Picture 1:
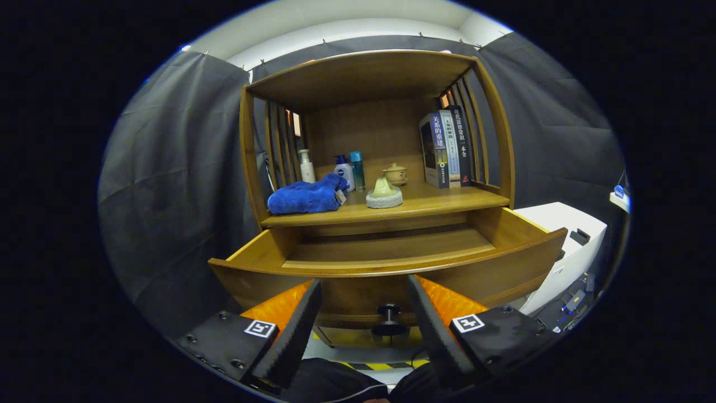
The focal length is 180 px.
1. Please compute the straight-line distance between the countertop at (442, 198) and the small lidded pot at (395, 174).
23.4 cm.
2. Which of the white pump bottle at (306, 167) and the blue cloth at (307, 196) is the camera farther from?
The white pump bottle.
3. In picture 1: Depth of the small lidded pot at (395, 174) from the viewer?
57.0 cm.
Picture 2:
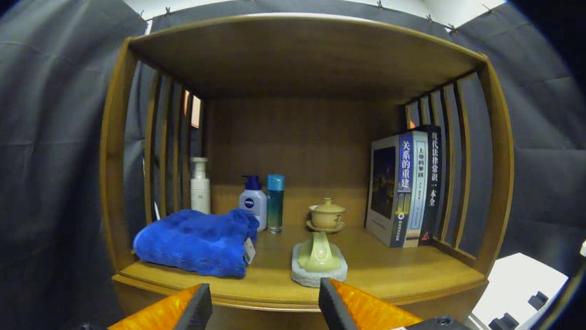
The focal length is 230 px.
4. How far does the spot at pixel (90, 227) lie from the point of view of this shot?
65.8 cm.
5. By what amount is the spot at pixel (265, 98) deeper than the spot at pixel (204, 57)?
23.9 cm.
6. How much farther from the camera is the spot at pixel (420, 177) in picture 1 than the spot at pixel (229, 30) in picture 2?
37.8 cm.
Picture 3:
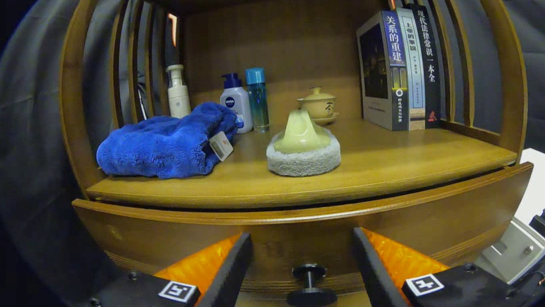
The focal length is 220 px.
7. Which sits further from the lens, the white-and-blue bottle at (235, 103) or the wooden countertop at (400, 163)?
The white-and-blue bottle.
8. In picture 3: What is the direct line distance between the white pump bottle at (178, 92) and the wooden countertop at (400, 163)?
42.7 cm.
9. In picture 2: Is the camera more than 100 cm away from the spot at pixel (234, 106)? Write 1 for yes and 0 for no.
0
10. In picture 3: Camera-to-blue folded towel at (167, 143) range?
21.4 cm.
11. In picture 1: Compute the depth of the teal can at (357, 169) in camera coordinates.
58.5 cm.
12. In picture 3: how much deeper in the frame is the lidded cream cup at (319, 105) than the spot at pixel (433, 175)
25.1 cm.
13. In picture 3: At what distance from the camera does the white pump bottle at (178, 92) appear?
41.3 cm.
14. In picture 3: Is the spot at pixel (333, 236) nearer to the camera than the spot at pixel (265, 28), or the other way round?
The spot at pixel (333, 236).
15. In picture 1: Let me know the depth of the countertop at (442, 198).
37.0 cm.
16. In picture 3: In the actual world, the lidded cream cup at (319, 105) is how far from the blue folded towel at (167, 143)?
29.7 cm.
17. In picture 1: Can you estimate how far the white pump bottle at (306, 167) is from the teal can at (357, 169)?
17.4 cm.
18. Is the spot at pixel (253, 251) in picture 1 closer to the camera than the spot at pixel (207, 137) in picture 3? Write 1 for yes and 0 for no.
0
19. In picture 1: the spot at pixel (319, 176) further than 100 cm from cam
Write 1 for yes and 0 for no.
0
